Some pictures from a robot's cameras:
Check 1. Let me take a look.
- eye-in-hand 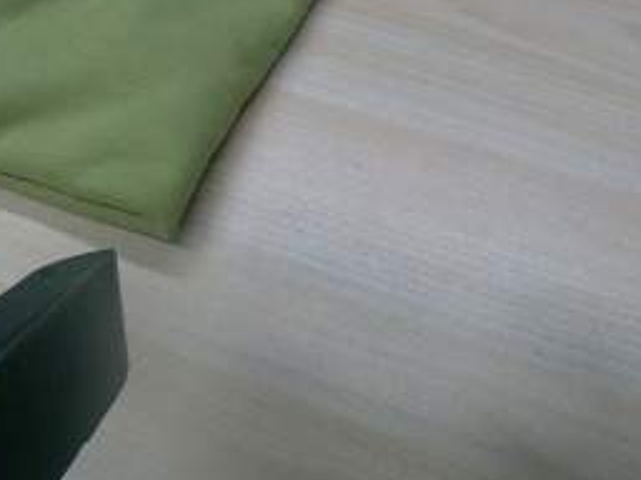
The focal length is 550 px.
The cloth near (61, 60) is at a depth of 0.139 m.
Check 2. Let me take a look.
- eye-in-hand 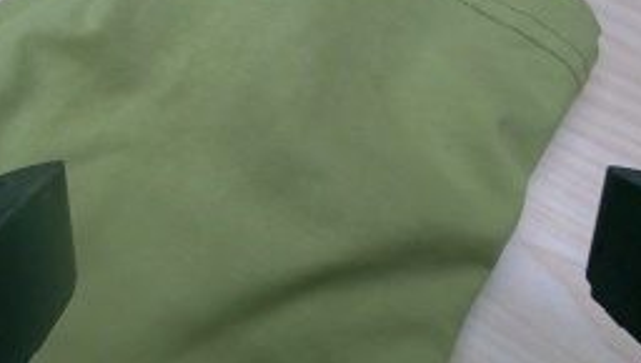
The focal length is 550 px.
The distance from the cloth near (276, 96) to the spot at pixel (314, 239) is 0.043 m.
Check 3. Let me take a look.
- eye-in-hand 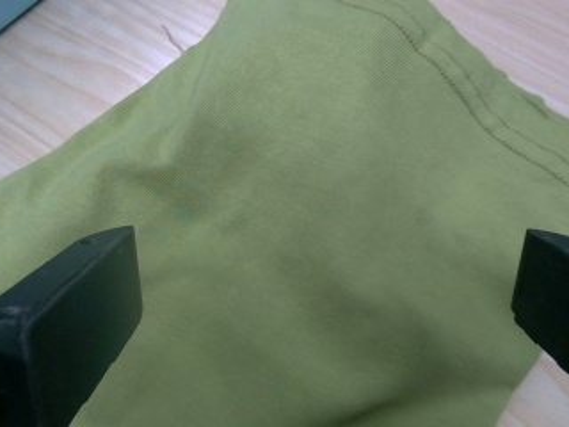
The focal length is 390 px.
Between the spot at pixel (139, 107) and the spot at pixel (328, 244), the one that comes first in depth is the spot at pixel (328, 244).
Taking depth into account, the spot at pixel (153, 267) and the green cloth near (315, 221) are 0.055 m apart.
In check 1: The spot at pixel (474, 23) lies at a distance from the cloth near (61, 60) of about 0.123 m.
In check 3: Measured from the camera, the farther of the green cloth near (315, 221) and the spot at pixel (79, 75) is the spot at pixel (79, 75).
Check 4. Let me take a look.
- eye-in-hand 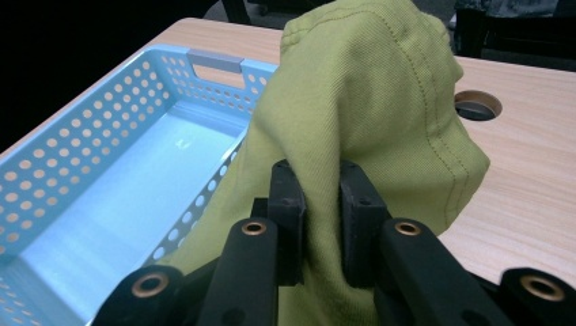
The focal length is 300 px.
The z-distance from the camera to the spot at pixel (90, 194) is 0.336 m.
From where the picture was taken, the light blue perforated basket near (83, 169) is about 0.333 m away.
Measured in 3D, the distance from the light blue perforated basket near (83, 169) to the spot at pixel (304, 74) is 0.336 m.
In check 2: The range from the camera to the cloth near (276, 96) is 0.156 m.
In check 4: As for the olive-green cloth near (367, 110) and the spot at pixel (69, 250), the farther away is the spot at pixel (69, 250).
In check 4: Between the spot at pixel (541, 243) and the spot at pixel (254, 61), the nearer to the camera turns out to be the spot at pixel (541, 243).
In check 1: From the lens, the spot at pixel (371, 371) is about 0.122 m away.
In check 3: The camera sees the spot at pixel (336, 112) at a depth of 0.132 m.
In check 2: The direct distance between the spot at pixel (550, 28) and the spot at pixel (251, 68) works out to 0.107 m.
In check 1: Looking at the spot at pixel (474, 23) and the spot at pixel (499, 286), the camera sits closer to the spot at pixel (499, 286).
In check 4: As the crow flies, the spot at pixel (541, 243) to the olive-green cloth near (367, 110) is 0.225 m.
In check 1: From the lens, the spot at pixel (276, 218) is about 0.140 m away.
